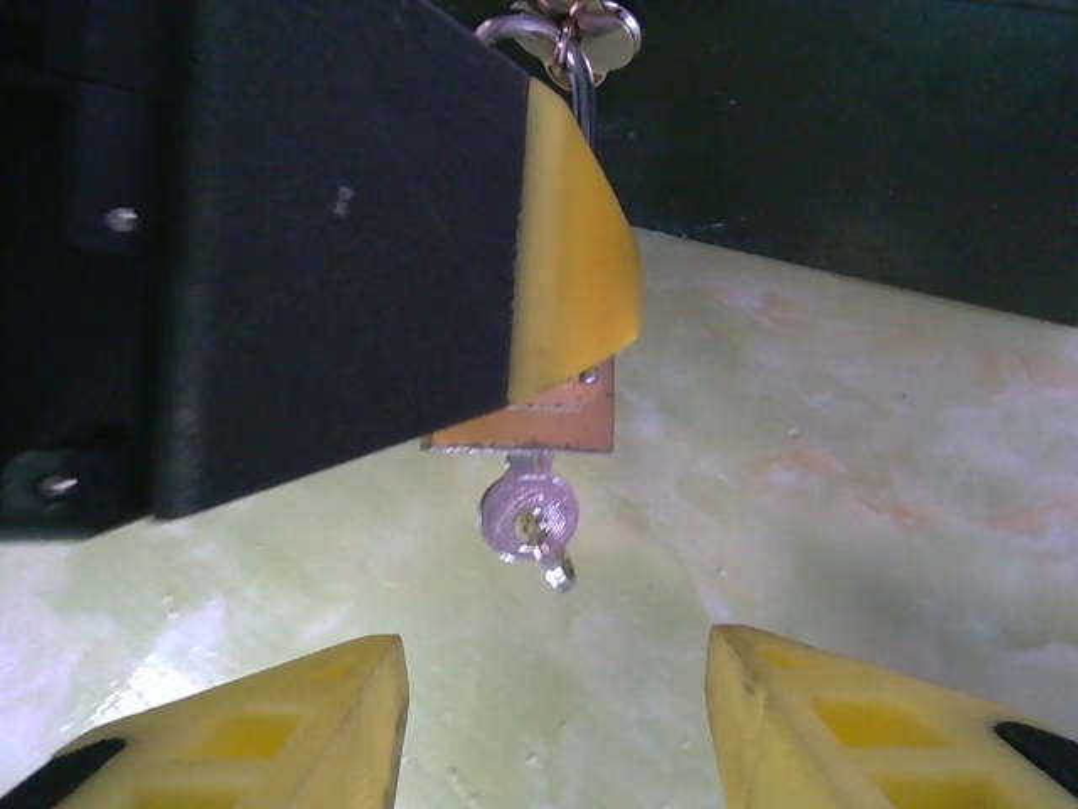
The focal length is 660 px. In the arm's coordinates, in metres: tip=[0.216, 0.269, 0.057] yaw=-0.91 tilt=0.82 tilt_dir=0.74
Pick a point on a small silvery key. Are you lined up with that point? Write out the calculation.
Small silvery key: at (529, 513)
Spot straight below the gripper: (575, 664)
Gap right in the picture ≈ -0.005 m
Gap up in the picture ≈ 0.024 m
Picture right, in the arm's axes = (cos(yaw), sin(yaw)) = (cos(-0.91), sin(-0.91)) = (0.614, -0.790)
Picture up, in the arm's axes = (-sin(yaw), cos(yaw)) = (0.790, 0.614)
Move = gap right × picture right + gap up × picture up = -0.005 × (0.614, -0.790) + 0.024 × (0.790, 0.614) = (0.016, 0.019) m
Target = tip + move = (0.216, 0.269) + (0.016, 0.019) = (0.232, 0.288) m
Distance to move = √(0.016² + 0.019²) = 0.025 m
Lined up (within 0.02 m)? 0.025 ≥ 0.02, so no
